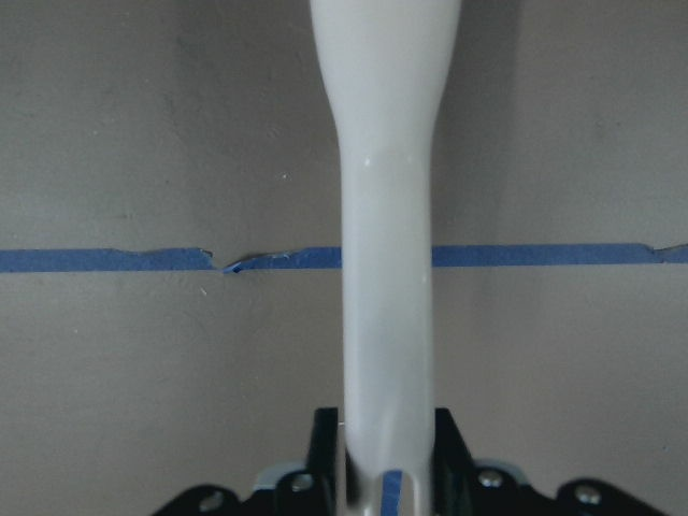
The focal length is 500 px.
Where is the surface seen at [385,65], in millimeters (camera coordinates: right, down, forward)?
(9, -49, 127)

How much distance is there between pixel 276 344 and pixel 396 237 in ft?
0.374

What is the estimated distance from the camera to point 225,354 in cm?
22.5

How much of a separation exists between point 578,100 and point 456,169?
2.06 inches

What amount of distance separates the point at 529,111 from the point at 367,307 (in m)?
0.110

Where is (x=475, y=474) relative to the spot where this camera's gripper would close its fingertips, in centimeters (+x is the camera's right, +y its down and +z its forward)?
(1.8, -0.9, -4.5)

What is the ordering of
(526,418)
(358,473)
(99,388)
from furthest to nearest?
(526,418), (99,388), (358,473)

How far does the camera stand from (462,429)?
9.92 inches

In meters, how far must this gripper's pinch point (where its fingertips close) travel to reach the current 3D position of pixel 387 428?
0.030

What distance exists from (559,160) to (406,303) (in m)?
0.108

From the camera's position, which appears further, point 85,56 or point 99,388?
point 99,388

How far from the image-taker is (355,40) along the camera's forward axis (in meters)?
0.128

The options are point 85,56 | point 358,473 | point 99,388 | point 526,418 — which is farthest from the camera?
point 526,418

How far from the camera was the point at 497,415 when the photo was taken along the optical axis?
25.0 centimetres

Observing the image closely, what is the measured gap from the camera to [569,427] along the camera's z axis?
0.256 m

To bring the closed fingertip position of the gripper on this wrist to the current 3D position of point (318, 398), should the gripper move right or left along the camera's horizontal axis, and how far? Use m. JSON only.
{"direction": "left", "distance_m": 0.026}

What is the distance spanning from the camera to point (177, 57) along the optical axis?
0.175 meters

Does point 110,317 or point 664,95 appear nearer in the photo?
point 664,95

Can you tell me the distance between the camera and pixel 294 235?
0.204 metres

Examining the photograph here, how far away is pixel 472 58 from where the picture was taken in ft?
0.593

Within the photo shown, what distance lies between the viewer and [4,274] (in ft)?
0.665

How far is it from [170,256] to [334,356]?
85 millimetres

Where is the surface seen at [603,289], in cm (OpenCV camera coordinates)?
(11.4, 1.6, 22.4)

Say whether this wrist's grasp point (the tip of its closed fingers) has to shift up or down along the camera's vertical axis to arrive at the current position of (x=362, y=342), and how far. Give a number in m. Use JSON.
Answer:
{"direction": "up", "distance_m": 0.037}

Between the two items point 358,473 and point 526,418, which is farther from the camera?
point 526,418

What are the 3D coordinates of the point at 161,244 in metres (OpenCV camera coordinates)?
(-0.077, -0.004, 0.202)

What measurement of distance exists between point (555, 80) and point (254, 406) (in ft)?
0.630
